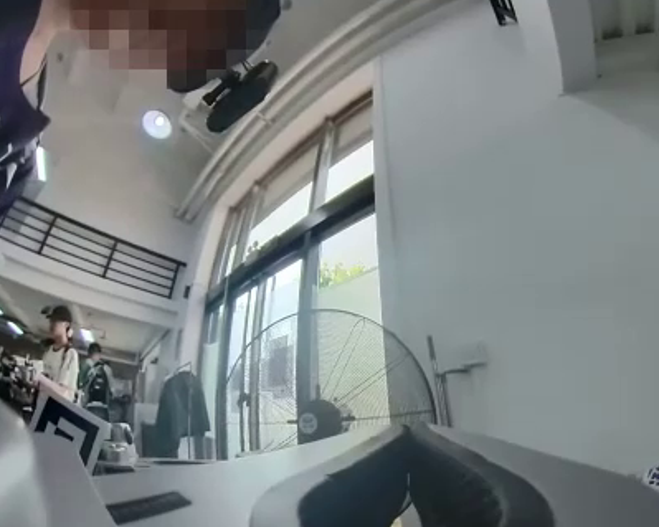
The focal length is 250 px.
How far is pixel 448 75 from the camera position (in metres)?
1.61

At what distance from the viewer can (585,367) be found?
454 millimetres

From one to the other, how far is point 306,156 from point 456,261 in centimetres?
323.1

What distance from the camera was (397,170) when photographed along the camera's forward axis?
148.3 cm

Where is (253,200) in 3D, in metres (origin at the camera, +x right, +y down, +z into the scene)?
(-1.275, -1.038, 4.285)

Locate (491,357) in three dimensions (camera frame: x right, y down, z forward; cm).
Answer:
(54.8, 32.4, 69.4)

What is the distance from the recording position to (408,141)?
1536mm

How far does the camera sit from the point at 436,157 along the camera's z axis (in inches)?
50.95

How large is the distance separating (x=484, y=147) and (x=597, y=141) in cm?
56.0

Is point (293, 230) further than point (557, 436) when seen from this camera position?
Yes

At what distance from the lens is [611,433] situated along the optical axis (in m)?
0.31

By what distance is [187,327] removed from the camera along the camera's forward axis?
3849 millimetres

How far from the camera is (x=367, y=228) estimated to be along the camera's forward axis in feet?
6.63

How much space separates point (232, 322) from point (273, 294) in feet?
3.24

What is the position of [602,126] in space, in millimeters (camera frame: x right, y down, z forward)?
(1186, -733, 660)

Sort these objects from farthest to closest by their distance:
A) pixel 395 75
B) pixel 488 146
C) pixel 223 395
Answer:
pixel 223 395
pixel 395 75
pixel 488 146

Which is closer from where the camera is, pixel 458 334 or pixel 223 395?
pixel 458 334

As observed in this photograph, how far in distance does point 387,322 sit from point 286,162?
12.067ft

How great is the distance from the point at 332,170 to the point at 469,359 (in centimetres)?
256.6

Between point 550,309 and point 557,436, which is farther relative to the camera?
point 550,309

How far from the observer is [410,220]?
4.044ft

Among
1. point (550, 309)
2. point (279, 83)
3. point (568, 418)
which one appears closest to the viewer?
point (568, 418)

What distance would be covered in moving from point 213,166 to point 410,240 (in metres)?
4.46
